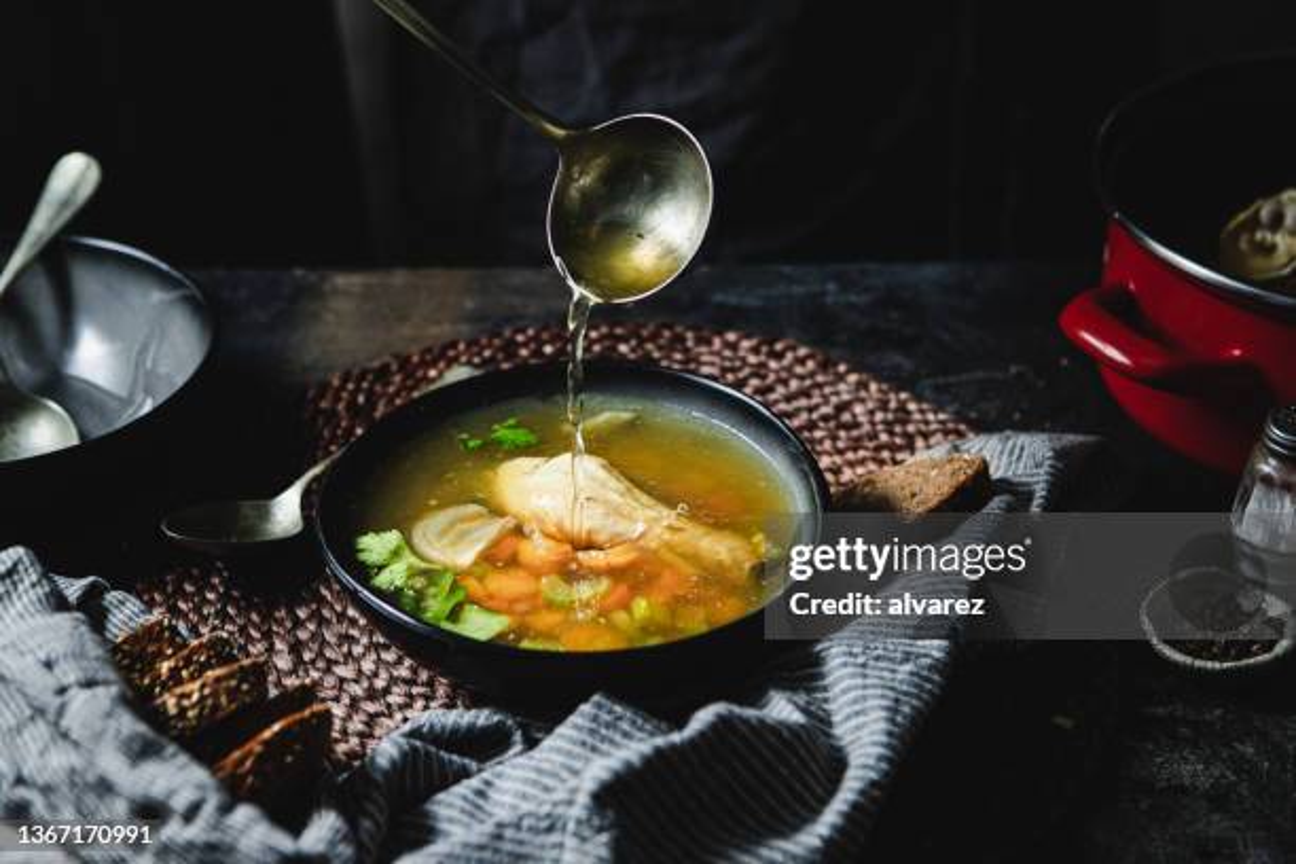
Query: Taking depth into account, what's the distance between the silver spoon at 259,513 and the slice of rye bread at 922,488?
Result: Roughly 27.1 cm.
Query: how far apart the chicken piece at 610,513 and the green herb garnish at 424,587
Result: Roughly 8.5 cm.
